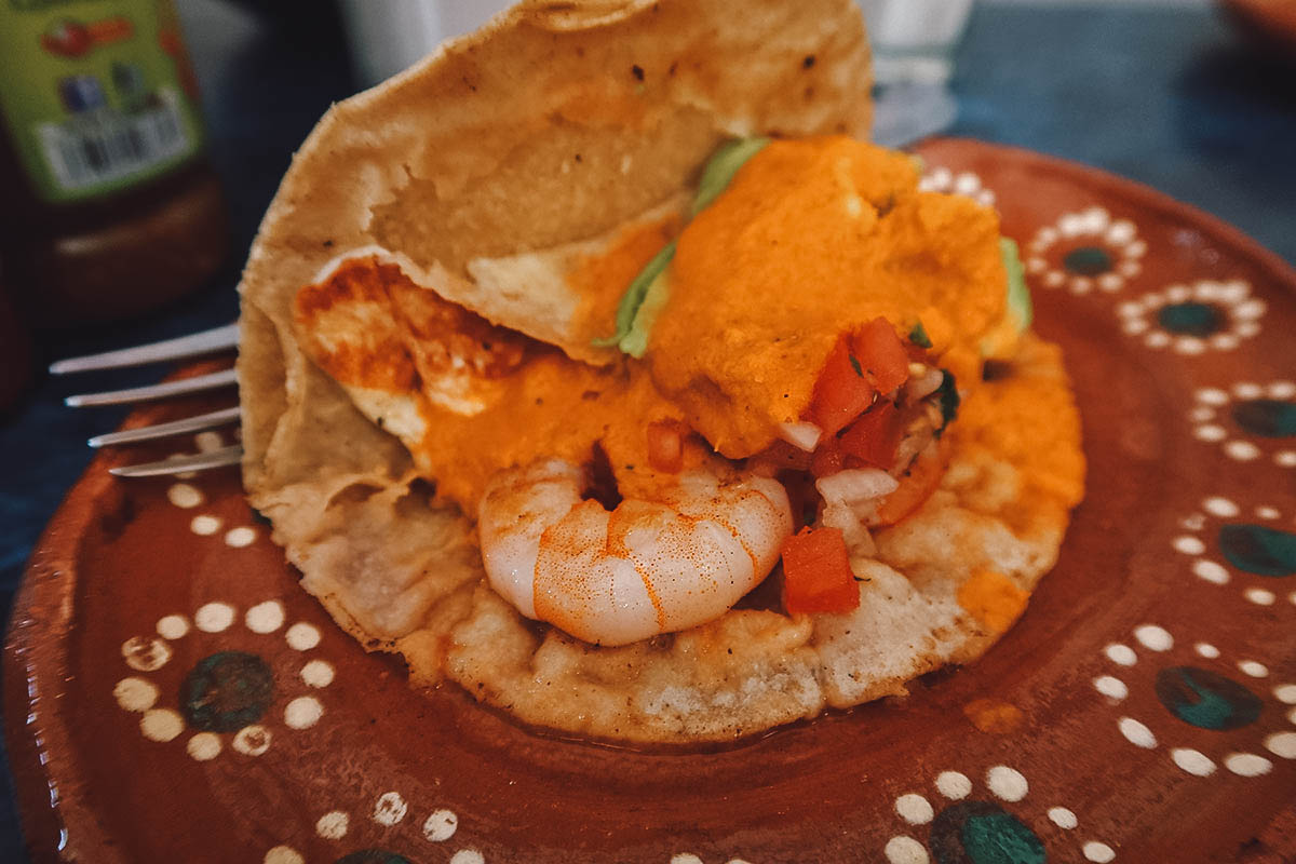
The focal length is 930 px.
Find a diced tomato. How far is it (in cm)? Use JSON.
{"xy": [840, 390], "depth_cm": 13.7}
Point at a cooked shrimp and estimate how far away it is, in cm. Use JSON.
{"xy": [628, 551], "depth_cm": 13.2}
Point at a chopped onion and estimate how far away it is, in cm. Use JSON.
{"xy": [855, 486], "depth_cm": 14.5}
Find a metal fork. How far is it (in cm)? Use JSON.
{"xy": [162, 393], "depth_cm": 15.8}
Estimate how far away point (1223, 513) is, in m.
0.153
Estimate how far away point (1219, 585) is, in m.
0.142
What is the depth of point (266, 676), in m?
0.128
